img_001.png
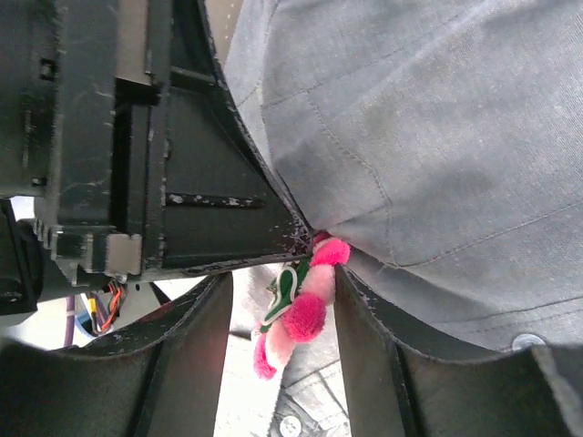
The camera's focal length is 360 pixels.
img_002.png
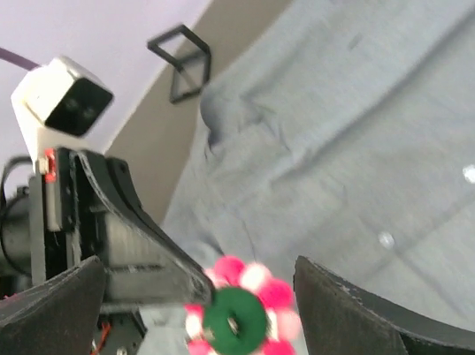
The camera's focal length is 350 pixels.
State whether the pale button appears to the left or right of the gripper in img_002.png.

Right

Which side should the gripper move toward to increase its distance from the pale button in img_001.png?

Left

